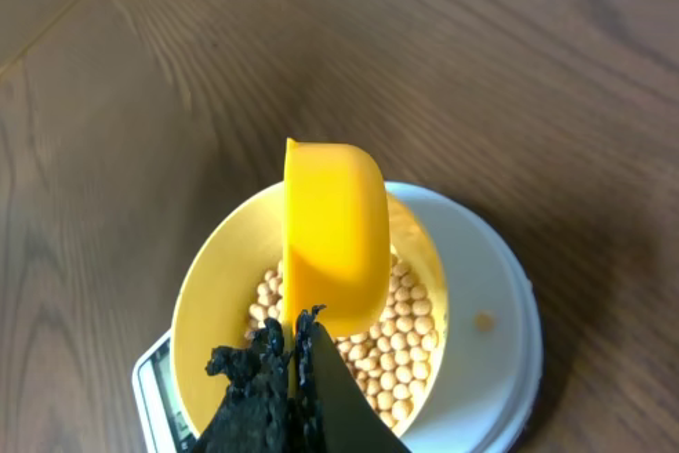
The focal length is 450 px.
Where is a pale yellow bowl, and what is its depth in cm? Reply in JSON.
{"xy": [240, 253], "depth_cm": 21.9}
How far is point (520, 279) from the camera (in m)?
0.192
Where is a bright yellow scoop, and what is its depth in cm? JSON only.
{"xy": [334, 250], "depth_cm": 12.7}
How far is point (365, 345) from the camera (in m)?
0.189
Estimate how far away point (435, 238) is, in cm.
20.4
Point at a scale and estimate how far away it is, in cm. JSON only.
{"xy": [469, 420], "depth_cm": 16.6}
